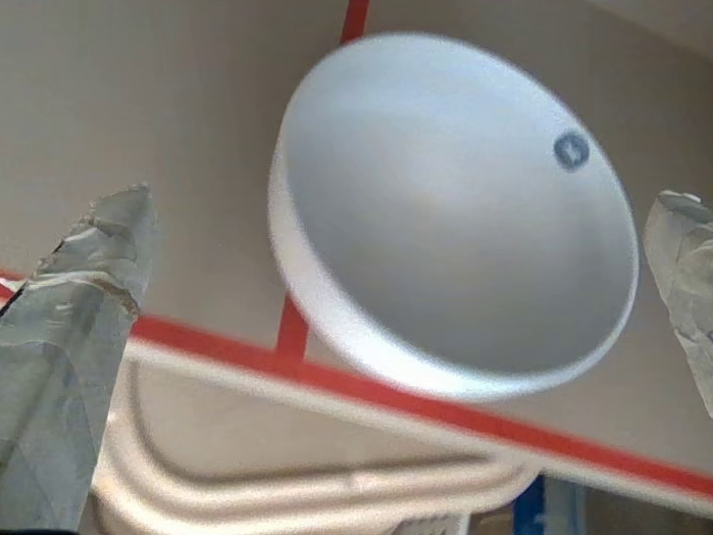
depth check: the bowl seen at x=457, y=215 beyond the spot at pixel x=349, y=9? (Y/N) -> N
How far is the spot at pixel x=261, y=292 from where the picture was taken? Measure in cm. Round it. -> 22 cm
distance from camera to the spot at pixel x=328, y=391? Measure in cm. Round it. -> 22 cm
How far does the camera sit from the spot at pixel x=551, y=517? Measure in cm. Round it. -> 47 cm
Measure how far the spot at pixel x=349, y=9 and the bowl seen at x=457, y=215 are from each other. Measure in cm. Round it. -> 13 cm
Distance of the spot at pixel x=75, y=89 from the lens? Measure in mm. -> 229 mm
